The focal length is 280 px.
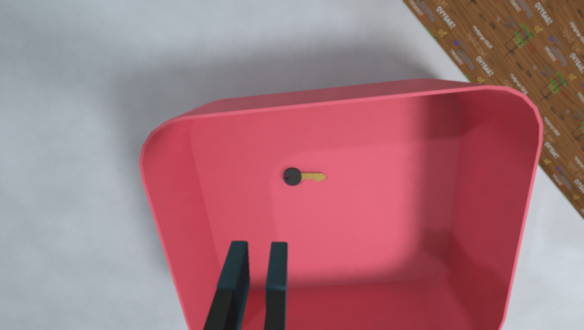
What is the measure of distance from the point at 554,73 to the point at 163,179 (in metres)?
1.193

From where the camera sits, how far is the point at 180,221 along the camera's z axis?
22.9 centimetres

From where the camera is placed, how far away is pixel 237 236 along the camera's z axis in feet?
0.982

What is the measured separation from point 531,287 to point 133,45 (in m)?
0.483

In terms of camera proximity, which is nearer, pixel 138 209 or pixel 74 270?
pixel 138 209

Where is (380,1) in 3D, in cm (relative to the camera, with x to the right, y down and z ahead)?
(7.1, -13.2, 22.4)

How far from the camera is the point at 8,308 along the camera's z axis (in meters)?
0.346

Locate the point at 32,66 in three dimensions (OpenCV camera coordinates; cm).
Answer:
(-23.0, -8.8, 24.6)

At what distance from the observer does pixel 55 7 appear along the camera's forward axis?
9.05 inches

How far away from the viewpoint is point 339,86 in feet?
0.802

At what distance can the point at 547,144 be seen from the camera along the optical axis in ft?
3.173

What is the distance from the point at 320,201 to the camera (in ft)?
0.928

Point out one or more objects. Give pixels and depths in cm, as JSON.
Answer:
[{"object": "bin", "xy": [376, 211], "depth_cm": 28.6}, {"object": "key", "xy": [300, 176], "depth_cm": 27.0}]

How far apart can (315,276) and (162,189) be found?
196mm

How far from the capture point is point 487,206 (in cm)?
22.6

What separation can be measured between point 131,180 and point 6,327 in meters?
0.290

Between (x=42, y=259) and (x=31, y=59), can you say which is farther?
(x=42, y=259)

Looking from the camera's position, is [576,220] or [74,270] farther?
[74,270]
